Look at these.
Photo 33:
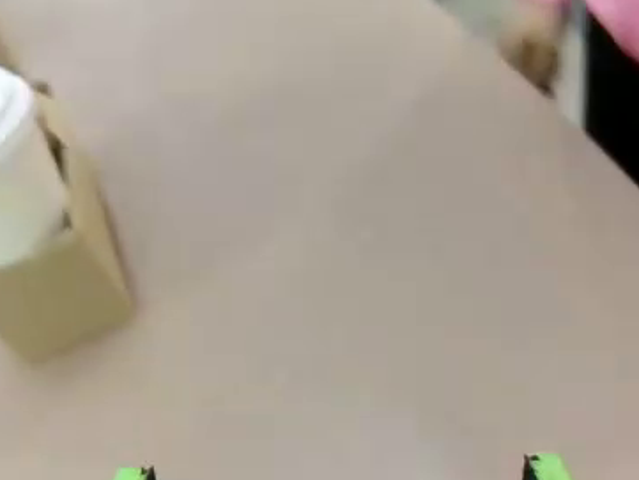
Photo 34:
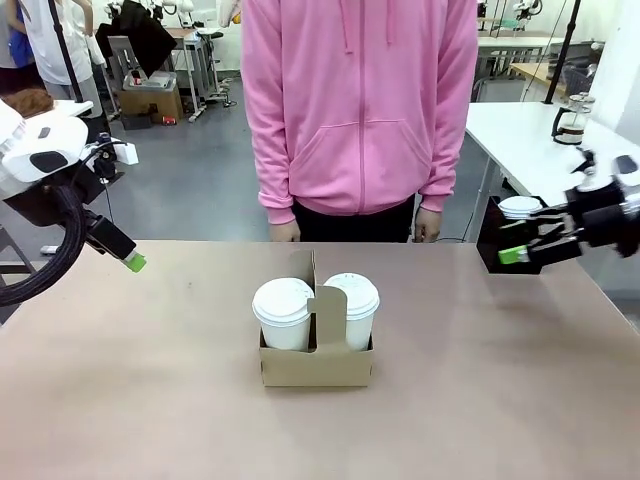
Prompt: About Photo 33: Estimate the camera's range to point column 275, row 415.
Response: 355 millimeters.

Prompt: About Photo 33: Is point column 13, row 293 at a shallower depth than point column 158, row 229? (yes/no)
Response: Yes.

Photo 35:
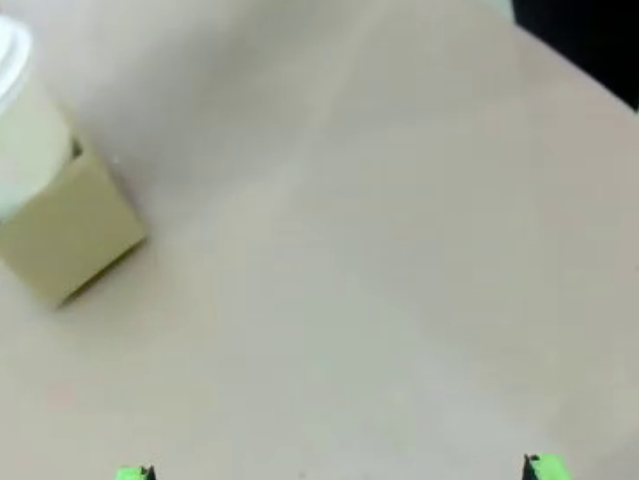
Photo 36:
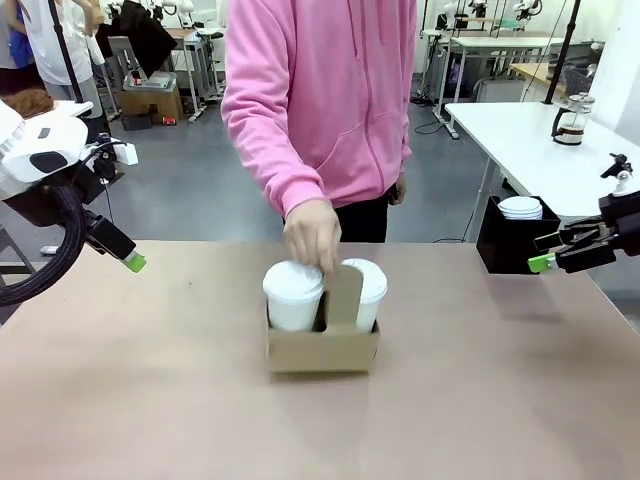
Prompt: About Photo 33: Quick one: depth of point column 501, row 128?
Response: 479 millimeters.

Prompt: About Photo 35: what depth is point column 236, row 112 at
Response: 491 millimeters.

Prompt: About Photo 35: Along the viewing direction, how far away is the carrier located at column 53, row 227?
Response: 378 millimeters.

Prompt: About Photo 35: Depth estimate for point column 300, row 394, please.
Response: 351 millimeters.

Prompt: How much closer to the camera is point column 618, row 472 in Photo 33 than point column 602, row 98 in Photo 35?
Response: 129 millimeters.

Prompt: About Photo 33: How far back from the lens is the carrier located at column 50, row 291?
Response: 365 millimeters.

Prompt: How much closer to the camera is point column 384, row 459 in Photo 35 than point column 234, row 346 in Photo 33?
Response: 66 millimeters.

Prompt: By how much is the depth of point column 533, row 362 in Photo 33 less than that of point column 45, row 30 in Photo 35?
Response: 282 millimeters.

